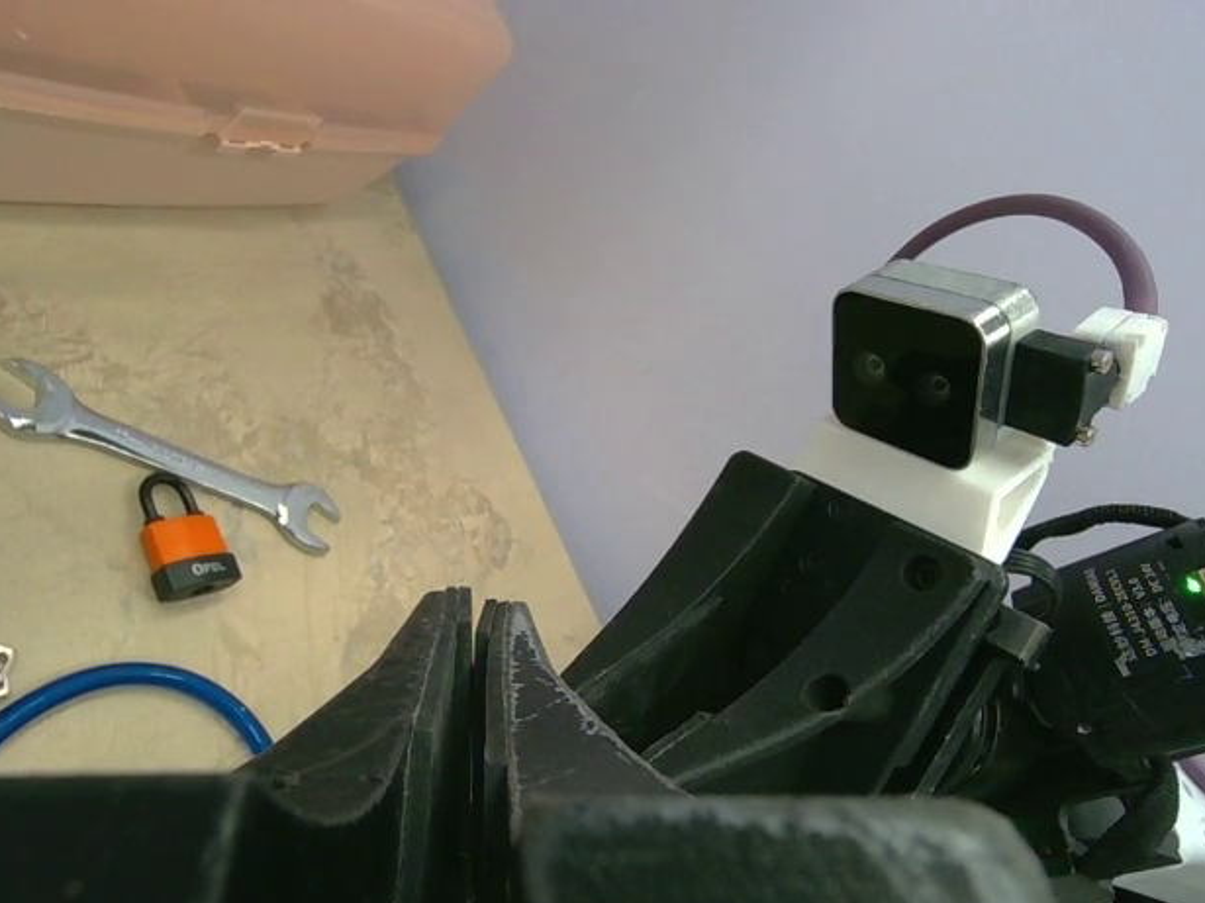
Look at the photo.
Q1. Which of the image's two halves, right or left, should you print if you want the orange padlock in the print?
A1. left

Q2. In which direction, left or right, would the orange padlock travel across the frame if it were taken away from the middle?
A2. left

